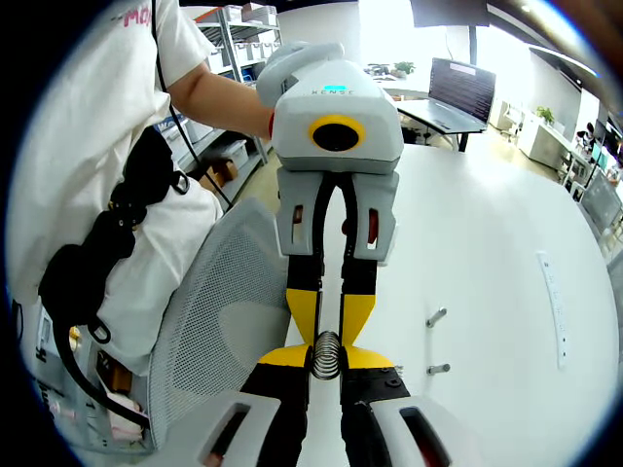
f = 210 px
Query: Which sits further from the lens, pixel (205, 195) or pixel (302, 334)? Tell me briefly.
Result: Looks like pixel (205, 195).
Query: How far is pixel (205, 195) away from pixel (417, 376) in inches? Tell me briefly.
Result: 16.4 inches
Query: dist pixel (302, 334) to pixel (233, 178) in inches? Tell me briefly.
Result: Straight line: 73.4 inches.
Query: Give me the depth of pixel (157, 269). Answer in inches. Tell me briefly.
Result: About 6.4 inches.
